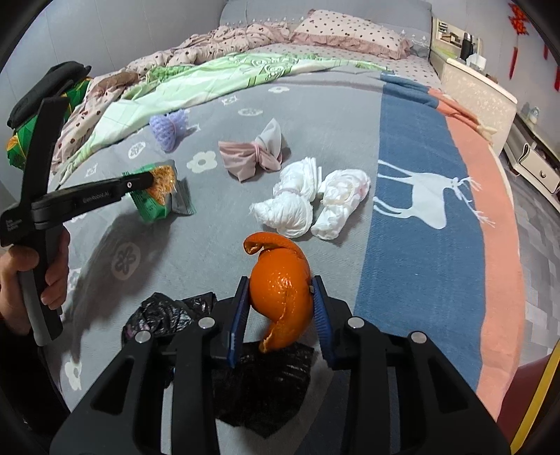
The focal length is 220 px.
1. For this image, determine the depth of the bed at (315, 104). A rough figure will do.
The photo places the bed at (315, 104) at a depth of 0.34 m.
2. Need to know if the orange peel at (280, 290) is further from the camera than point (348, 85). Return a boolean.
False
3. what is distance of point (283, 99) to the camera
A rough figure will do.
The z-distance from the camera to point (283, 99) is 0.37 m.
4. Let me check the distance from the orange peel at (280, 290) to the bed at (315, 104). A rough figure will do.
The segment joining the orange peel at (280, 290) and the bed at (315, 104) has a length of 0.35 m.
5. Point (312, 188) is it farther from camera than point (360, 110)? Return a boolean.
False
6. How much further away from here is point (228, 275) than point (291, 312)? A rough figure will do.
The range offset of point (228, 275) beyond point (291, 312) is 0.07 m.
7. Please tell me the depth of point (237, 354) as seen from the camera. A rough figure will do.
The distance from the camera to point (237, 354) is 0.07 m.
